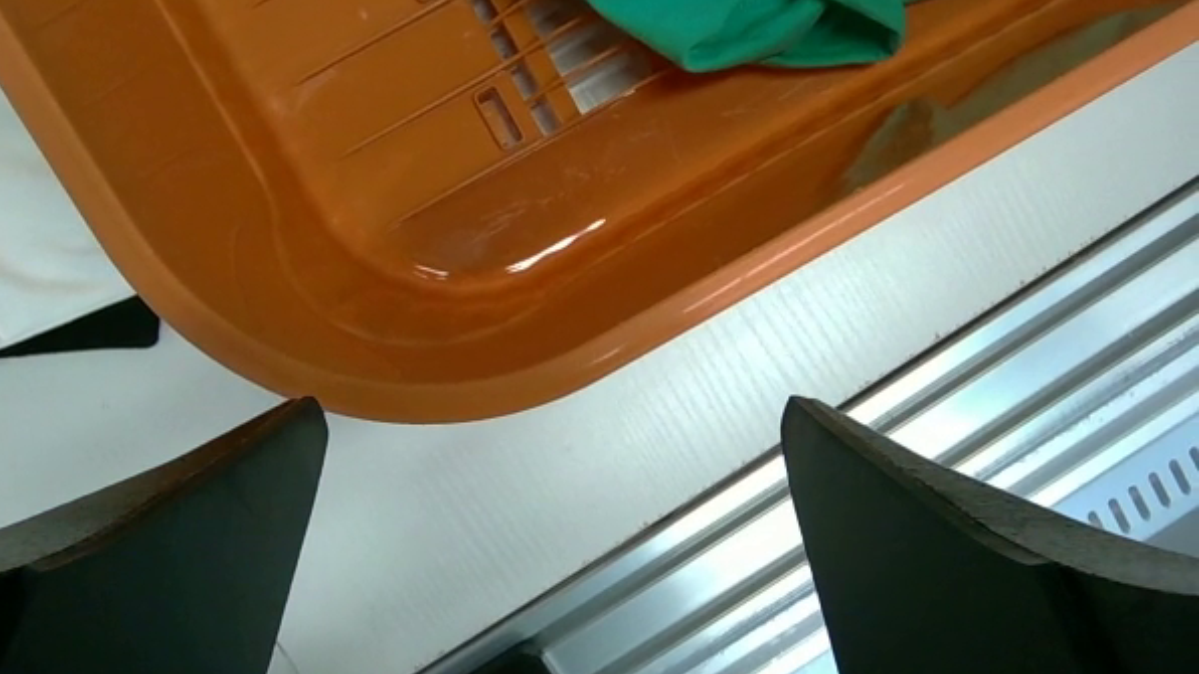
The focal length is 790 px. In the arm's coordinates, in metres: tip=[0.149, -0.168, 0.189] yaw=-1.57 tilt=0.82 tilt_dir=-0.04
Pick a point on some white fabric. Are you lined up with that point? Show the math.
White fabric: pixel (7, 260)
Going straight down, the gripper lands at: (548, 399)
Offset right in the image ≈ -0.192 m
Offset up in the image ≈ 0.030 m
Image right, in the arm's axes = (cos(yaw), sin(yaw)) = (cos(-1.57), sin(-1.57)) = (0.001, -1.000)
Image up, in the arm's axes = (-sin(yaw), cos(yaw)) = (1.000, 0.001)
Move = offset right × image right + offset up × image up = -0.192 × (0.001, -1.000) + 0.030 × (1.000, 0.001) = (0.030, 0.192) m
Target = tip + move = (0.149, -0.168) + (0.030, 0.192) = (0.179, 0.024) m
Length of the move = √(0.030² + 0.192²) = 0.194 m
Lined up (within 0.02 m)? 0.194 ≥ 0.02, so no
